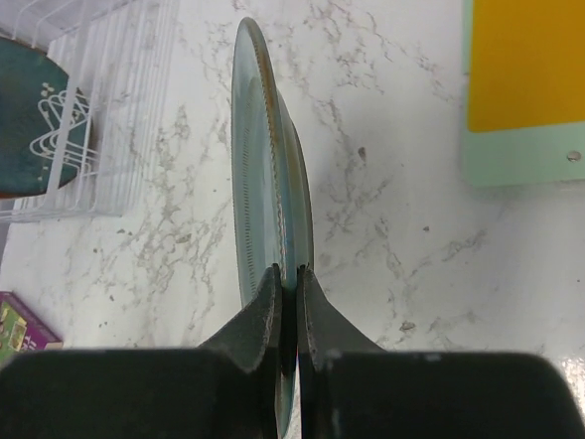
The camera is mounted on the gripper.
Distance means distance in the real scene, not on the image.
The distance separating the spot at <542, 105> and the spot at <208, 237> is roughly 347 mm.
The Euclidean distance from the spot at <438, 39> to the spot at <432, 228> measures 176 mm.
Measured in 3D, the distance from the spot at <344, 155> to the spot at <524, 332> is 213 mm.
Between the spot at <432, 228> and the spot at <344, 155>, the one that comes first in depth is the spot at <432, 228>.
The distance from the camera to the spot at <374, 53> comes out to 385 mm.
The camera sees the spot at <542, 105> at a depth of 288 mm.
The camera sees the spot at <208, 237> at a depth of 452 mm.
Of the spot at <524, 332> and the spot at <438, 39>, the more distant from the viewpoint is the spot at <438, 39>.
